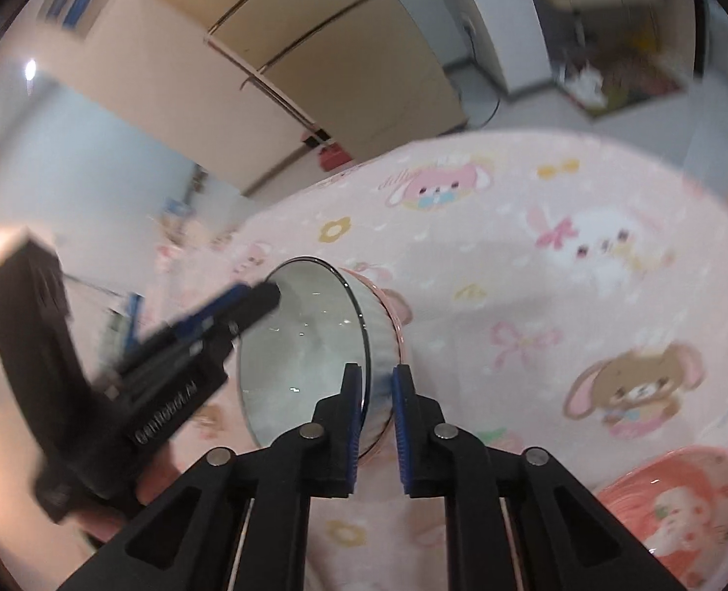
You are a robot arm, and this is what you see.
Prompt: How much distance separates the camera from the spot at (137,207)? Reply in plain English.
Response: From the viewpoint of this photo, the spot at (137,207) is 2.259 meters away.

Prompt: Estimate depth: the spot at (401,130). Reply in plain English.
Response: The spot at (401,130) sits 1.114 meters from the camera.

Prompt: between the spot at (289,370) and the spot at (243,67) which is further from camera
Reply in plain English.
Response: In terms of distance to the camera, between the spot at (289,370) and the spot at (243,67) the larger belongs to the spot at (243,67).

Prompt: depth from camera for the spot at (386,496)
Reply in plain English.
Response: Looking through the camera, the spot at (386,496) is about 0.175 meters away.

